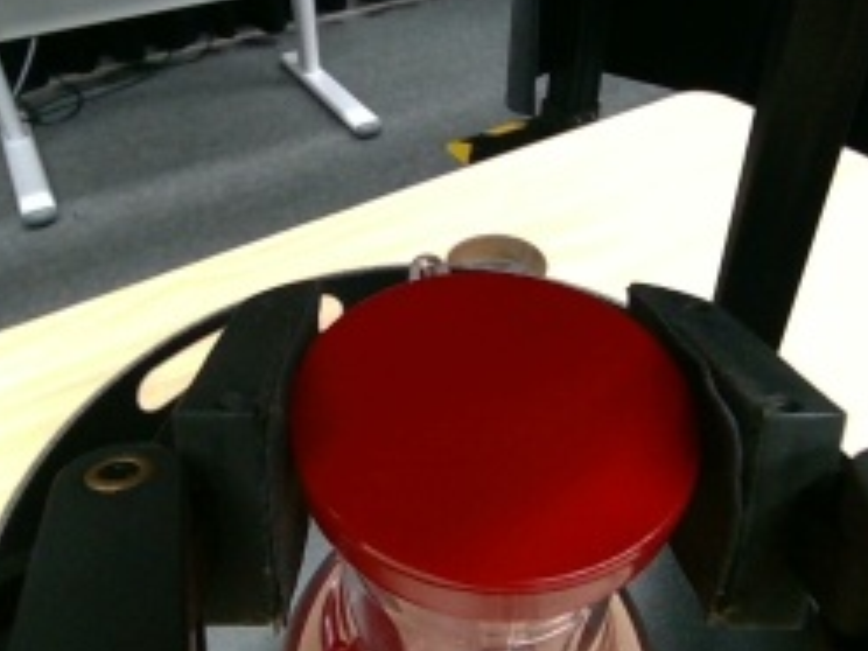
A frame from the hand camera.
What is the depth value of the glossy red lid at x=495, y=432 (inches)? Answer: 3.1
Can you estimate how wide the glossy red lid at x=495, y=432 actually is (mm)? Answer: 41
